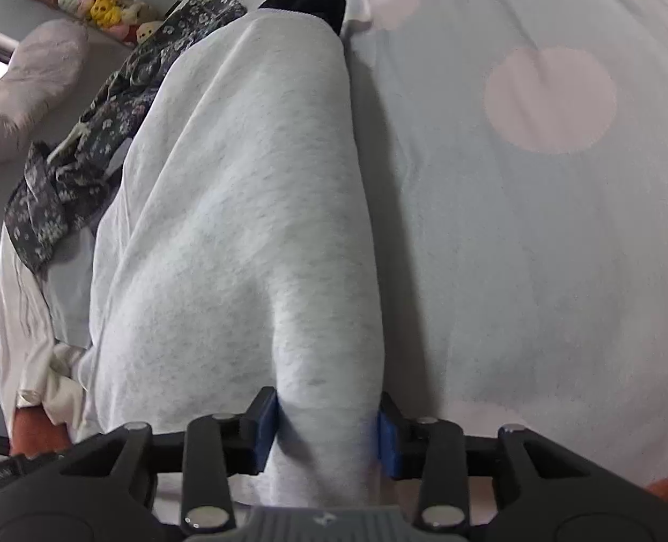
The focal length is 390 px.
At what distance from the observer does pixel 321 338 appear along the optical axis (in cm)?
12.5

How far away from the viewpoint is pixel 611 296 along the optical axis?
11.6 centimetres

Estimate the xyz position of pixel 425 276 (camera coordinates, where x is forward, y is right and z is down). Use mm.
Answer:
(171, 40, 2)

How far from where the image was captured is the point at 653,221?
0.11 metres

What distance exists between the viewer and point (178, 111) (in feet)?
0.80

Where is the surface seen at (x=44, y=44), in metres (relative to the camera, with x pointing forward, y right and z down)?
(1.319, -1.371, -1.139)

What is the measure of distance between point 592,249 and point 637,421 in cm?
6.4

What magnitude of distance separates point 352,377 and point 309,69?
16.3 centimetres

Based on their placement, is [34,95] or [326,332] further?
[34,95]

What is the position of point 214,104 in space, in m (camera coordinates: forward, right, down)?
(0.190, -0.061, -0.088)

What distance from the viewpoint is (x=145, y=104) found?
52.4 cm

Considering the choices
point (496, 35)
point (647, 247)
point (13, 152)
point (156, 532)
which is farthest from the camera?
point (13, 152)

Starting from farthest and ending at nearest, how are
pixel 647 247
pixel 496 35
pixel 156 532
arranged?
1. pixel 496 35
2. pixel 647 247
3. pixel 156 532

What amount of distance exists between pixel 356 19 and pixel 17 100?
1727mm

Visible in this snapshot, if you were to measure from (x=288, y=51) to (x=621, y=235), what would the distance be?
19.2cm

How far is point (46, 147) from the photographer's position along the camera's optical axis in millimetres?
541

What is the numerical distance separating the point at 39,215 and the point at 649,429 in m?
0.63

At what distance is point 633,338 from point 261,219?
14.2 centimetres

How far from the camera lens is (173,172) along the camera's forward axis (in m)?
0.19

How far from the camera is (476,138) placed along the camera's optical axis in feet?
0.58

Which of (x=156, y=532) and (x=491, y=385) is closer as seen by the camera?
(x=156, y=532)

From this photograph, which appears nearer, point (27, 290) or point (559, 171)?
point (559, 171)

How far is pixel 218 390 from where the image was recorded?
145 millimetres
